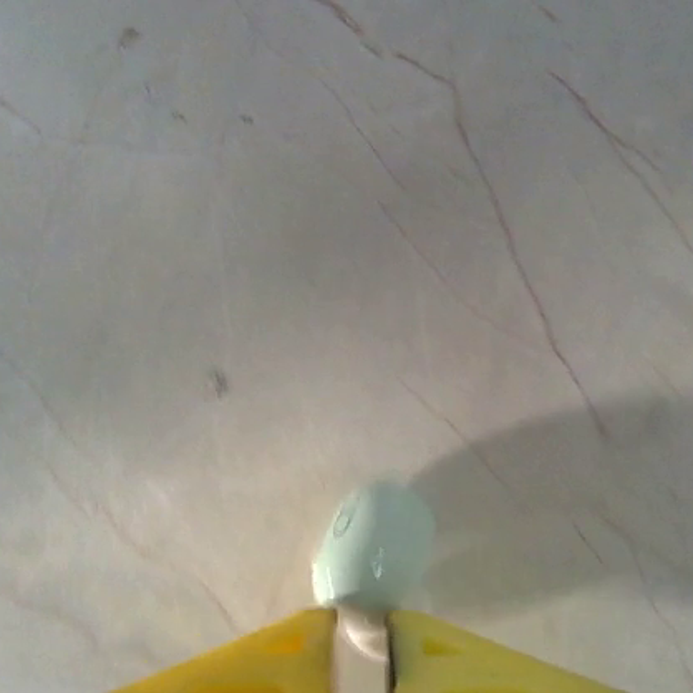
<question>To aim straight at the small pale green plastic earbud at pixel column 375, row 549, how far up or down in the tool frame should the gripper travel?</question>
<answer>Up by 0.7 cm</answer>
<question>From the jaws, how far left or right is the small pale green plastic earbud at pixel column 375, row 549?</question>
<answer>Right by 0.2 cm</answer>
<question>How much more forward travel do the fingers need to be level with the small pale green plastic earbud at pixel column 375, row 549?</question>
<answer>1.3 cm</answer>
